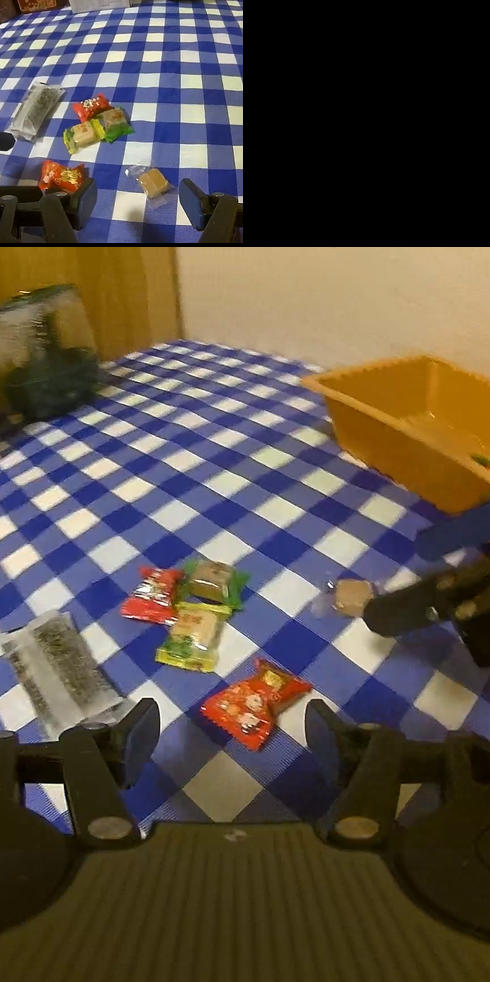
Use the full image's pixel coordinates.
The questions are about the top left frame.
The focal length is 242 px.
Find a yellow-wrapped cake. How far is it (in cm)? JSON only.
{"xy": [83, 135], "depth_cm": 24.6}
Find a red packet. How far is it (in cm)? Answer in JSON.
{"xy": [91, 107], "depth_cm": 26.5}
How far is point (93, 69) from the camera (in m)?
0.34
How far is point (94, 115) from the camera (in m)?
0.27
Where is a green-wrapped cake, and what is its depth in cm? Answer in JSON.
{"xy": [115, 122], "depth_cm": 24.8}
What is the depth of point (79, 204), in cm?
9.5
